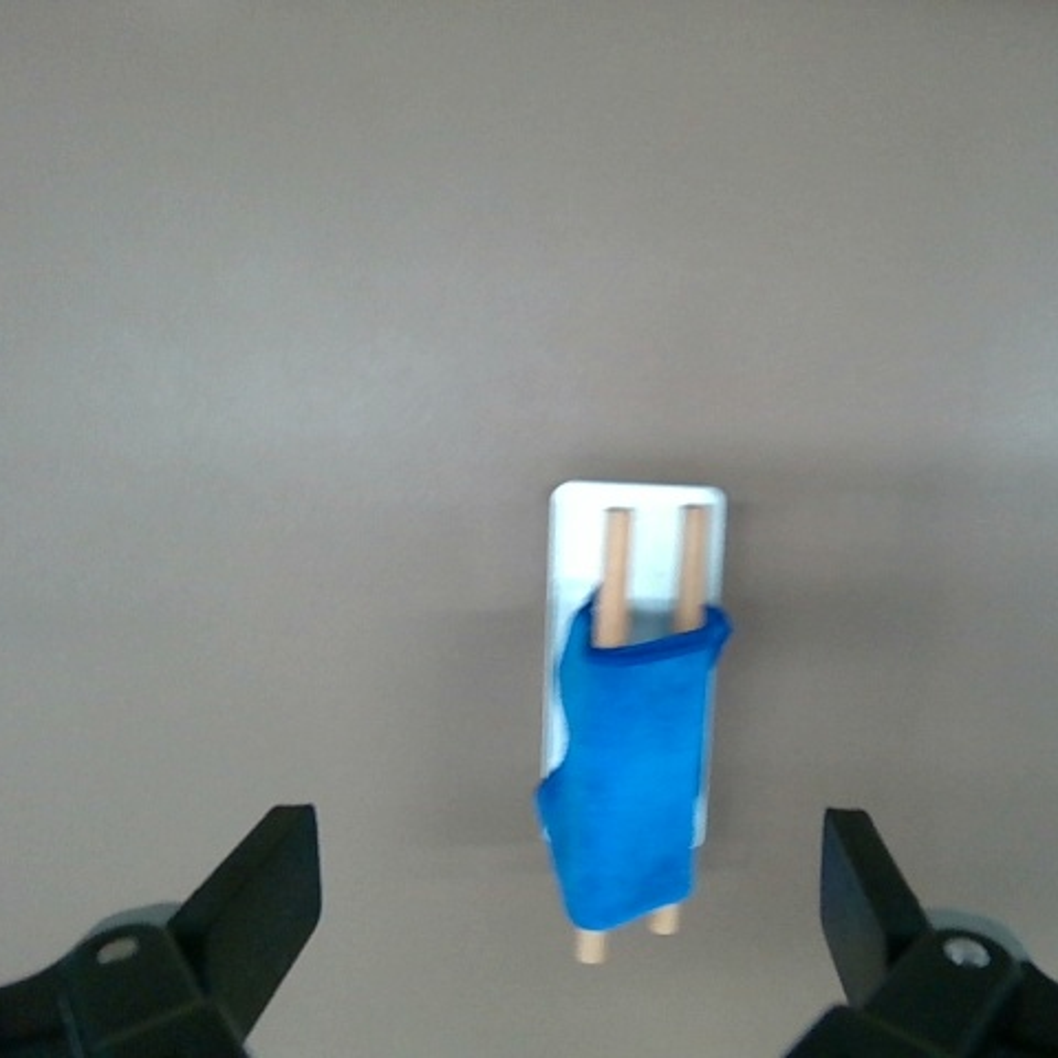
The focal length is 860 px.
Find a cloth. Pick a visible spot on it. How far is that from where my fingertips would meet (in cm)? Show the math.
Where the fingertips would meet: pixel (570, 861), depth: about 16.4 cm
Cloth: pixel (620, 794), depth: about 43.4 cm
Ahead = object depth - fingertip depth = 43.4 - 16.4 = 27.0 cm
Right of the fingertips: about 0.9 cm
Down from the fingertips: about 6.8 cm
Total distance = sqrt(ahead^2 + right^2 + down^2) = sqrt(27.0^2 + 0.9^2 + 6.8^2) = 27.9 cm
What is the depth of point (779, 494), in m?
0.55
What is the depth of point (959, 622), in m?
0.57
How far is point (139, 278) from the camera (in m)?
0.52
